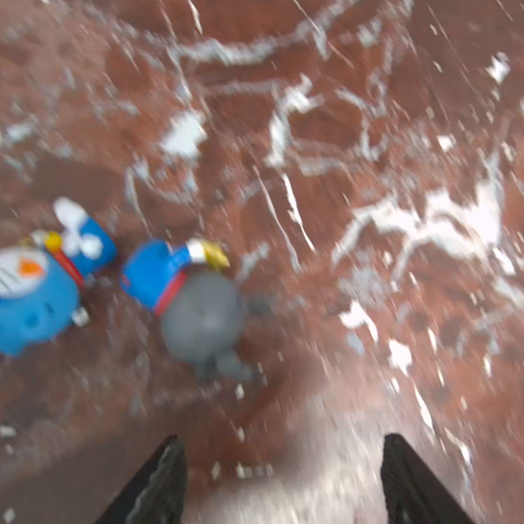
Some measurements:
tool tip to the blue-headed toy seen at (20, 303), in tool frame 7.7 cm left, 3.1 cm up and 2.5 cm forward from the fingertips.
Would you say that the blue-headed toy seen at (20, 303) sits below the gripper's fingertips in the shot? No.
